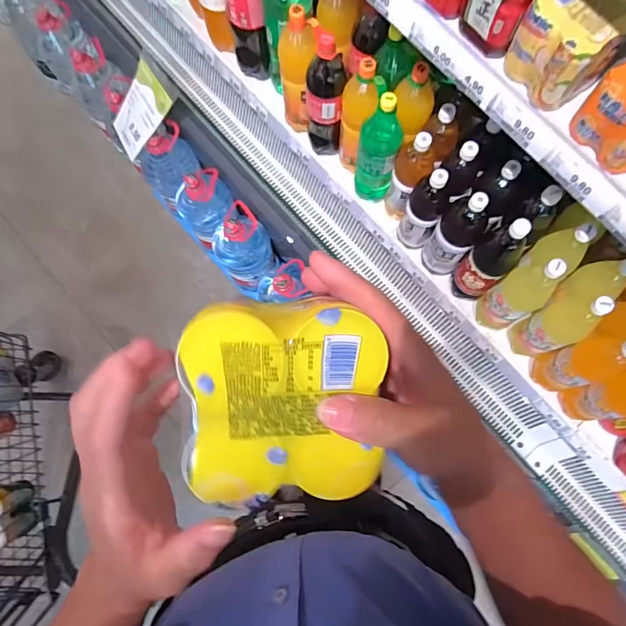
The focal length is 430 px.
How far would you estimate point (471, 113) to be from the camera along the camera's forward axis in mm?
893

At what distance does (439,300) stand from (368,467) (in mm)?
818

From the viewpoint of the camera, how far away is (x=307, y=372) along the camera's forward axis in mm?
230

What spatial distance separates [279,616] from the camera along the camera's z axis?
261 millimetres

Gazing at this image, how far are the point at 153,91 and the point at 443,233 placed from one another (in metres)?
0.787

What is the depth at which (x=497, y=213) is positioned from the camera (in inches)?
33.83

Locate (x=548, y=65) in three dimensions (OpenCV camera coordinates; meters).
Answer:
(0.313, -0.320, 0.595)

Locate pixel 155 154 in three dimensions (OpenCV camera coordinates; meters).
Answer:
(-0.403, -0.399, 1.190)

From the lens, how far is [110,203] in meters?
1.480

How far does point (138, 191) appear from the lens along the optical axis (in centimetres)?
147.5

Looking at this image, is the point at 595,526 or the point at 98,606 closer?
the point at 98,606

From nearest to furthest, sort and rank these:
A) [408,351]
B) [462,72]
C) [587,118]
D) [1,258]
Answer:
1. [408,351]
2. [587,118]
3. [462,72]
4. [1,258]

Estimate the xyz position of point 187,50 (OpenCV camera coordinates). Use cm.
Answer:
(-32.3, -67.4, 123.3)

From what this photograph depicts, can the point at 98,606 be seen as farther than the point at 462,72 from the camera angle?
No

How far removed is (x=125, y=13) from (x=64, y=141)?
396 mm

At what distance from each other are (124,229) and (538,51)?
1.309 metres

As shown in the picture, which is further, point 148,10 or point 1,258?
point 1,258

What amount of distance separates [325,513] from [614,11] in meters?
0.729

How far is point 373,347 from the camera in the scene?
0.762ft

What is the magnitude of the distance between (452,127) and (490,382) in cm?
56.9

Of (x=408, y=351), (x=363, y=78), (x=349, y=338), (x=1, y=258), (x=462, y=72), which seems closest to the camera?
(x=349, y=338)

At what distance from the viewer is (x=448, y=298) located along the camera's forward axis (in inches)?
39.11

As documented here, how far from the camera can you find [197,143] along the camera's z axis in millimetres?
1204
